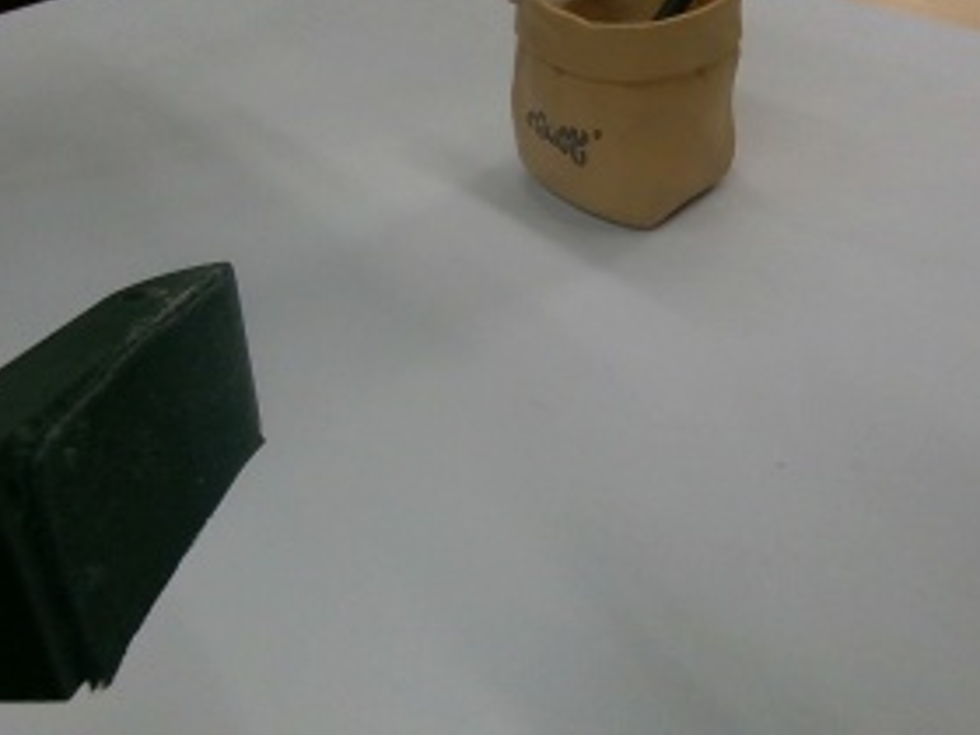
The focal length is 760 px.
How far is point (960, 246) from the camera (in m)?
0.26
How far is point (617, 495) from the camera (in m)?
0.20
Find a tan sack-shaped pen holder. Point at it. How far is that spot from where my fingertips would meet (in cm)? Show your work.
Where the fingertips would meet: pixel (646, 358), depth ≈ 11.2 cm
Tan sack-shaped pen holder: pixel (621, 92), depth ≈ 24.0 cm
Forward = object depth − fingertip depth = 24.0 − 11.2 = 12.8 cm
Right of the fingertips ≈ 0.2 cm
Down from the fingertips ≈ -7.6 cm
Total distance = √(forward² + right² + down²) = √(12.8² + 0.2² + (-7.6)²) = 14.9 cm
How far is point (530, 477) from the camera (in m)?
0.20
